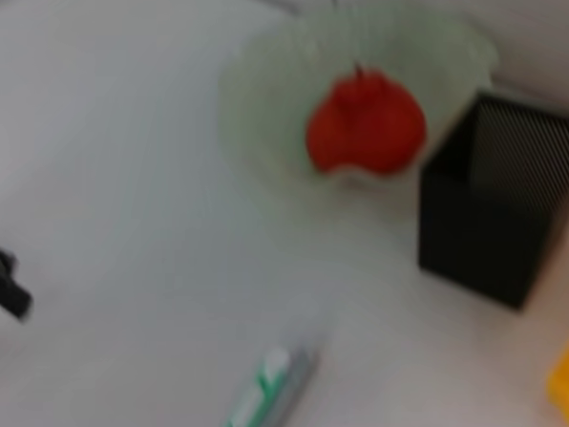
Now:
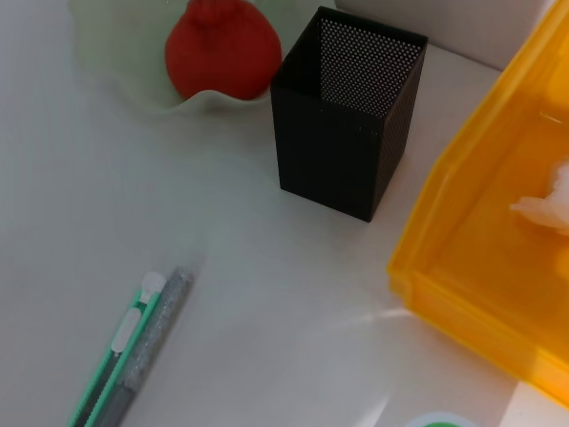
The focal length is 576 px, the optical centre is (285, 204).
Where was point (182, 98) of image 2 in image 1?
[320, 173]
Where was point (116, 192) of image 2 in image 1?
[247, 264]
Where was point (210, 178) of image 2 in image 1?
[342, 255]
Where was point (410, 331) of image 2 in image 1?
out of view
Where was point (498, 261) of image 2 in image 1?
out of view
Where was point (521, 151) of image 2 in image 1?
out of view
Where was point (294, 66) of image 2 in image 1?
[445, 148]
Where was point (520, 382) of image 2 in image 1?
out of view
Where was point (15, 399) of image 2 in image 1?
out of view
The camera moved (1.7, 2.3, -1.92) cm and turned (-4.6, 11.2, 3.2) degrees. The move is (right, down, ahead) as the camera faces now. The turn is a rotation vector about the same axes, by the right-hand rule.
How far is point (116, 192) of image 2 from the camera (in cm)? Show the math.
In image 1: (247, 264)
Lens distortion: small
Without the rotation = (247, 264) rotated by (4.6, -11.2, -3.2) degrees = (134, 224)
Disparity in y = 224 - 192 = 32 px
Pixels from centre = 224 - 204 = 20 px
Depth = (focal length × move down - pixels from centre × move ahead) / disparity = (576 × 2.3 - 20 × (-1.92)) / 32 = (1324.8 - (-38.4)) / 32 = 1363.2 / 32 = 42.6 cm
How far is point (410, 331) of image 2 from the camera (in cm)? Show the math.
In image 1: out of view, so can't triangulate
Estimated depth ≈ 36.2 cm
